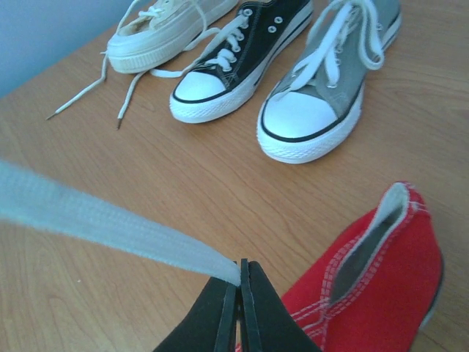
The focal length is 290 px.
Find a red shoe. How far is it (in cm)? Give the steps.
Position in the image: (365, 298)
Edge pixels: (336, 240), (425, 322)
Span in the image = √((425 - 336)² + (322 - 240)²) = 121 px
Actual span ≈ 6.6 cm
Depth = focal length · actual span / span in the image = 290 · 6.6 / 121 = 15.8 cm
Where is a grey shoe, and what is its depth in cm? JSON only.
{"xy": [310, 113], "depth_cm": 24.5}
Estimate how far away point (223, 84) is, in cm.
31.3
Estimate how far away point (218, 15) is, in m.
0.460
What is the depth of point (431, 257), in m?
0.162
